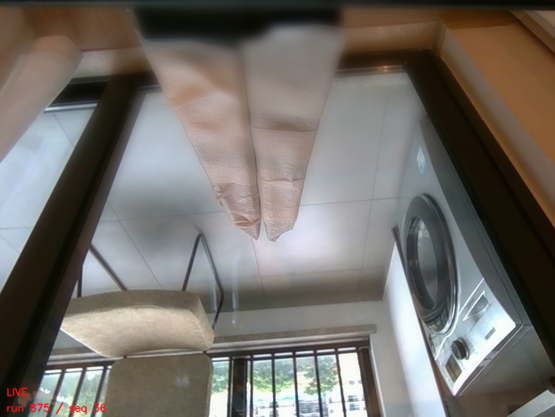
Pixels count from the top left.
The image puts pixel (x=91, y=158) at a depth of 900 mm.
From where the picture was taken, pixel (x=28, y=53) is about 974 mm away.
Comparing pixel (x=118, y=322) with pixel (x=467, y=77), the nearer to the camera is pixel (x=467, y=77).
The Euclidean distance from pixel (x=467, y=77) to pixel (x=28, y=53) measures 1137 mm.
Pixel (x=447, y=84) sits 1005 mm from the camera.
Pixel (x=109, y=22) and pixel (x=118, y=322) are 927 mm apart.
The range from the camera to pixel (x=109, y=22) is 1062 mm.
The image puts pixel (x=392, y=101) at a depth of 1254 mm.
